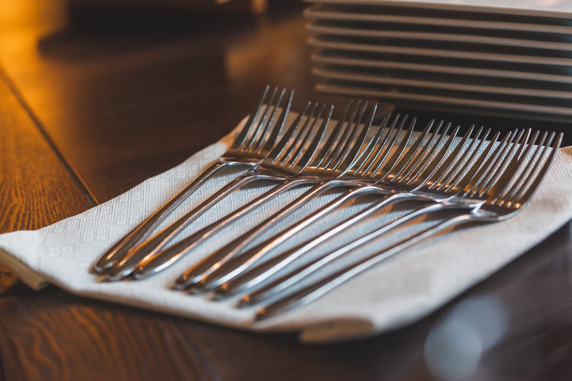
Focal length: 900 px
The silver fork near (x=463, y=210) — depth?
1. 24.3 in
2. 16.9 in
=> 2.
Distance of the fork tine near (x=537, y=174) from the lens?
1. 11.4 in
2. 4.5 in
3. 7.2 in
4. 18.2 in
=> 4.
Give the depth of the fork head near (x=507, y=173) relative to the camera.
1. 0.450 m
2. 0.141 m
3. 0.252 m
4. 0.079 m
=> 1.
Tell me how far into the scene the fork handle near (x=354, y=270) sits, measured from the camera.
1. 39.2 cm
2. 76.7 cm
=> 1.
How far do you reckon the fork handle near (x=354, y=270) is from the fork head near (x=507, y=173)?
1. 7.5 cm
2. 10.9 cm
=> 2.
